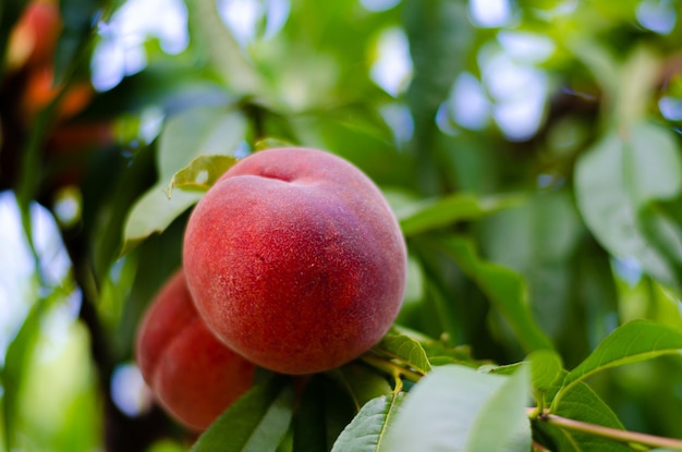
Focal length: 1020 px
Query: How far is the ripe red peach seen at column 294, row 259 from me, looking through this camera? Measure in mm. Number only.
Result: 311
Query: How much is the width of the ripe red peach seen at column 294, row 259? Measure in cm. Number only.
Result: 7.0
